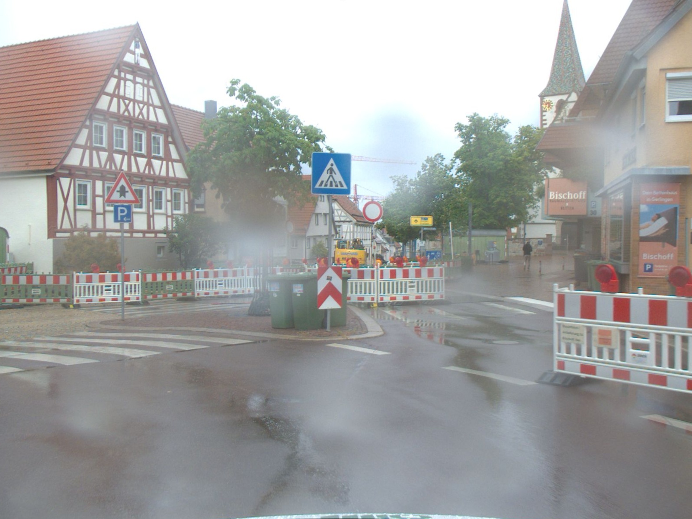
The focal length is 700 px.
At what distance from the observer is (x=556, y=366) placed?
26.7 ft

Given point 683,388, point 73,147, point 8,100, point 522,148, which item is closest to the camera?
point 683,388

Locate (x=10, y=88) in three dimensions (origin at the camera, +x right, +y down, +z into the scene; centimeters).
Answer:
(-1692, -818, 3497)

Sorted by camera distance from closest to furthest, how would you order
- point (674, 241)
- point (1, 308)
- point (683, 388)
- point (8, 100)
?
point (683, 388) < point (674, 241) < point (1, 308) < point (8, 100)

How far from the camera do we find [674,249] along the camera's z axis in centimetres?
1837

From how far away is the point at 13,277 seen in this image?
21652 millimetres

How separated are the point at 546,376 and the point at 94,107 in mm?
28095

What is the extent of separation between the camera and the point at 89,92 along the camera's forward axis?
105 feet

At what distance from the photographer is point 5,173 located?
30863 mm

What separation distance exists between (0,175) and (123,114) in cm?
607

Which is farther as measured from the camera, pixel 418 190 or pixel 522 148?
pixel 522 148

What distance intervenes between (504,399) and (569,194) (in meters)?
27.0

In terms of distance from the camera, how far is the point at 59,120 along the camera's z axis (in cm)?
3176

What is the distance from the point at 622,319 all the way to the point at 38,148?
29.6 metres

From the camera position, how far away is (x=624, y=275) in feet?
69.4

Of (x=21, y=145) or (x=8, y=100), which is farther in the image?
(x=8, y=100)

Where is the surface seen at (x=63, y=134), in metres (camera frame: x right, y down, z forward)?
(-12.57, -5.31, 30.93)

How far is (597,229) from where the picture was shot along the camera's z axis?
36998mm

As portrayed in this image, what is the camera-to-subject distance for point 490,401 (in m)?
7.11

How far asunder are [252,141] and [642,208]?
1037 cm

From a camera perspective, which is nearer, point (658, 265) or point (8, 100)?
point (658, 265)

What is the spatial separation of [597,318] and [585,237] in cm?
3250

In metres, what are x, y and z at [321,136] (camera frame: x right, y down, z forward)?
(-0.62, -2.95, 17.48)
